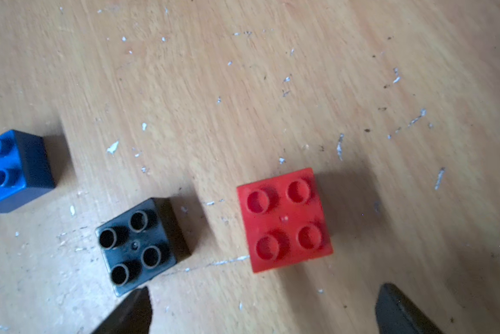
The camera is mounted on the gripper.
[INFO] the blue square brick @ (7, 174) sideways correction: 12.2 cm left
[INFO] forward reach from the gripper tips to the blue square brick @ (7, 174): 5.5 cm
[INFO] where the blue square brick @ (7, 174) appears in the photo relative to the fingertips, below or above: above
